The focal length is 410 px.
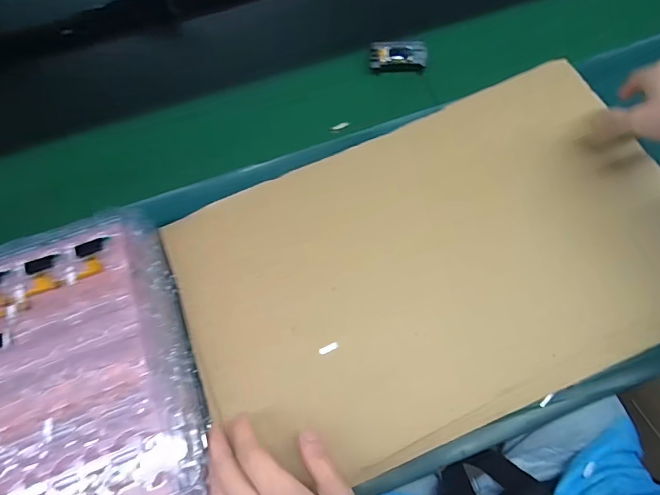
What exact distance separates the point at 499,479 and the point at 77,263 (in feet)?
1.660

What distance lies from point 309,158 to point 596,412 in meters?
0.513

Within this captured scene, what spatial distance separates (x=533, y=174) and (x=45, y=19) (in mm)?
1068

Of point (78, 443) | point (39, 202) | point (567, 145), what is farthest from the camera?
point (39, 202)

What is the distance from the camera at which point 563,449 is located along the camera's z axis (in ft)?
1.640

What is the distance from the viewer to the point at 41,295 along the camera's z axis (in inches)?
15.45

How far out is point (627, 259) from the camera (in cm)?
40.8

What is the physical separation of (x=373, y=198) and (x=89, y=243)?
0.975 feet

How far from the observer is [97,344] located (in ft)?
1.210

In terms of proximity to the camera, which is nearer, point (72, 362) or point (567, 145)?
point (72, 362)

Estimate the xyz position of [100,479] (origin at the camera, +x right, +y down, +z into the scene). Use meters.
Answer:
(-0.172, 0.175, 0.326)

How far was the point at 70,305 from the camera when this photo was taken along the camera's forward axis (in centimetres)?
38.7

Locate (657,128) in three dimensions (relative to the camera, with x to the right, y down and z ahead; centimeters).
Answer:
(27.8, -10.1, 32.9)

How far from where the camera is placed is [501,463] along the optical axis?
1.637ft

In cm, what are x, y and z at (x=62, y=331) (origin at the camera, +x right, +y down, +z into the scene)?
(-23.1, 7.3, 37.8)

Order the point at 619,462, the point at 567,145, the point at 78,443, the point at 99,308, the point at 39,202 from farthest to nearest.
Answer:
the point at 39,202 → the point at 619,462 → the point at 567,145 → the point at 99,308 → the point at 78,443

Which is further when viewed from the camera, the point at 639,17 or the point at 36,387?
the point at 639,17

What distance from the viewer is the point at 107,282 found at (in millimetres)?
394

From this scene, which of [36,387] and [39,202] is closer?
[36,387]

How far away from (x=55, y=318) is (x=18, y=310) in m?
0.035

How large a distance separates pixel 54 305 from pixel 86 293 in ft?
0.094

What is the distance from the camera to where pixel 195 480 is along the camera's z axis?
0.327m

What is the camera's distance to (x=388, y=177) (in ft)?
1.630
